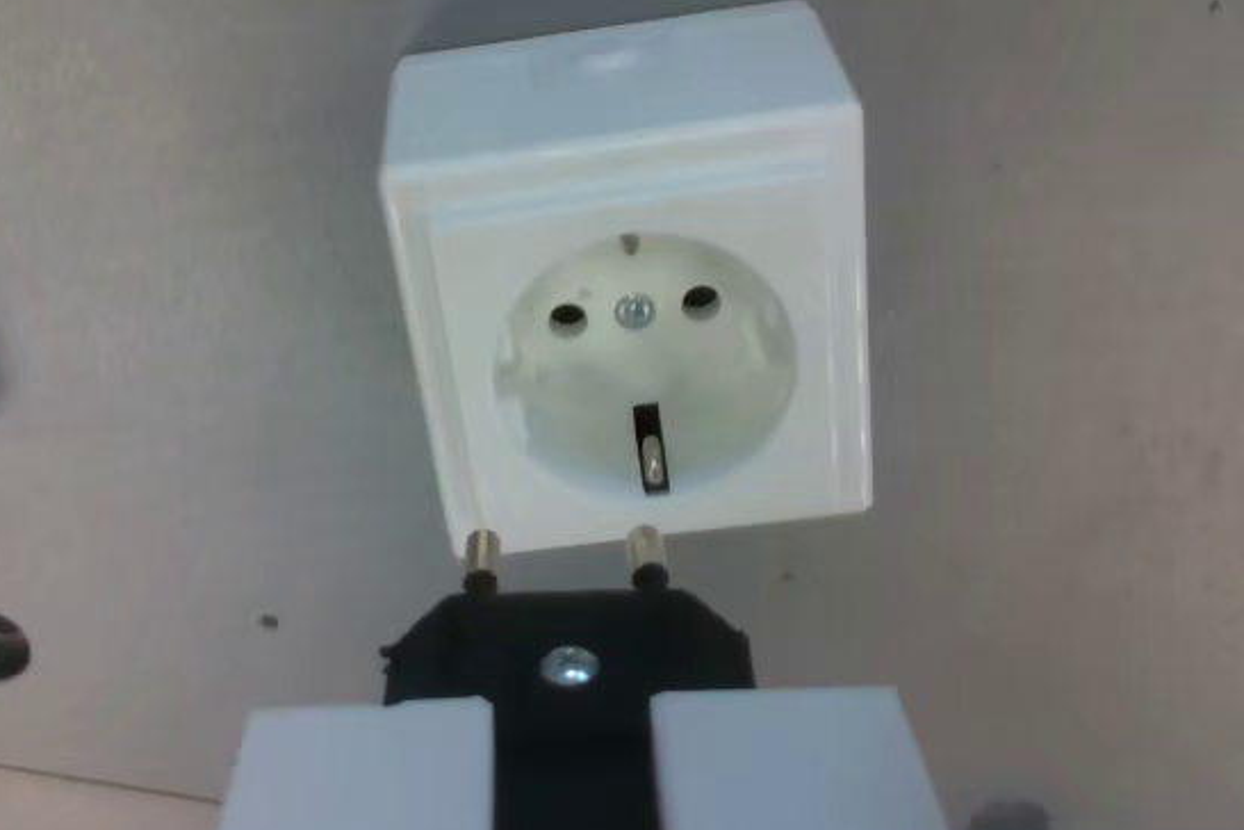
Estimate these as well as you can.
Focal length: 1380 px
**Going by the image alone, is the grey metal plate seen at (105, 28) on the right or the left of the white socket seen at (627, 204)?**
left

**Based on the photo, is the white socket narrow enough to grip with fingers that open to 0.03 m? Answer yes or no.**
no

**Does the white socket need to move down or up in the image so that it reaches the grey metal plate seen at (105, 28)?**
up

